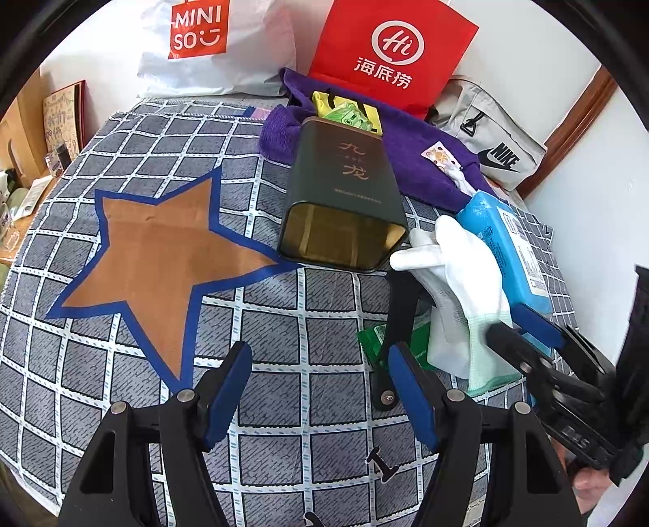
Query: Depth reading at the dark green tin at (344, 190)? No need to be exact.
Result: around 145 mm
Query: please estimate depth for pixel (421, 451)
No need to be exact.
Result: around 143 mm
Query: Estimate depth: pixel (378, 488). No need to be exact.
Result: around 122 mm
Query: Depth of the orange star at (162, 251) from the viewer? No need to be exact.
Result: around 153 mm
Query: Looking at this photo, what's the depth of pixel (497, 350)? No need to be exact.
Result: around 130 mm
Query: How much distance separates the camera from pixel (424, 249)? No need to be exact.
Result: around 161 mm
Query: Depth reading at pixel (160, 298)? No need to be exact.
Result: around 139 mm
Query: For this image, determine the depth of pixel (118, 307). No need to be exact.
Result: around 125 mm
